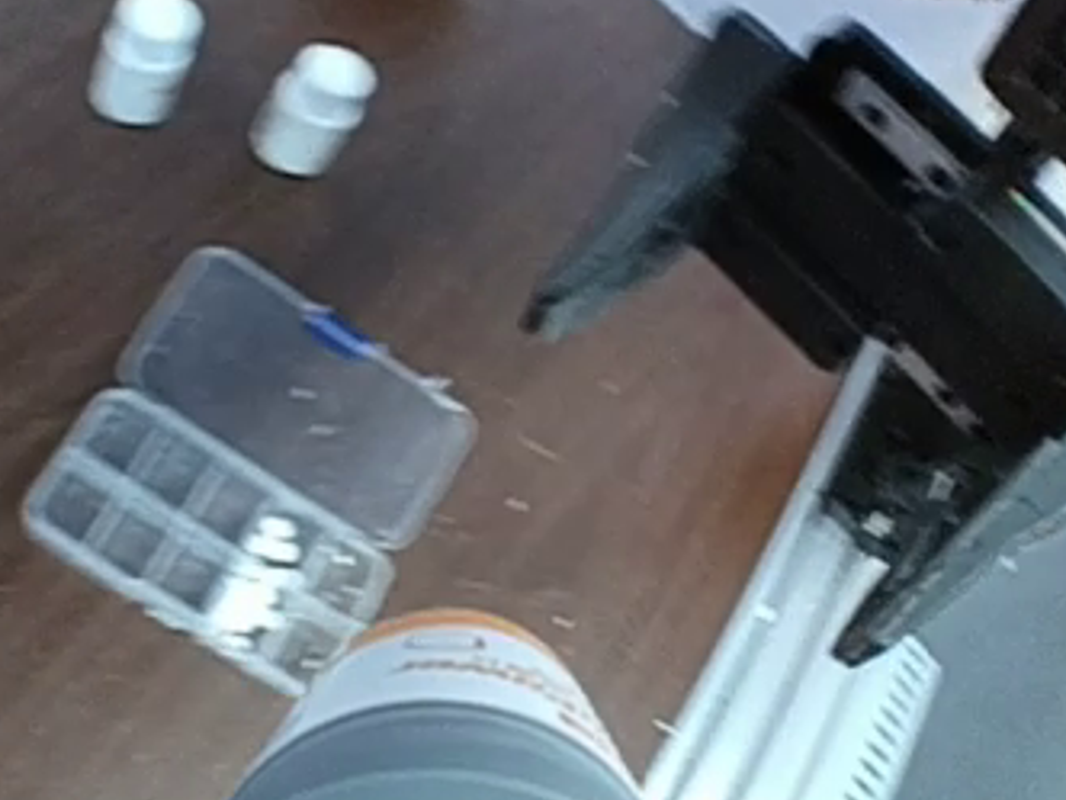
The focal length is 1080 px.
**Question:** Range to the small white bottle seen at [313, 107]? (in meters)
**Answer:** 0.458 m

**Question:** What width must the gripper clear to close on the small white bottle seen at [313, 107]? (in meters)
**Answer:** 0.039 m

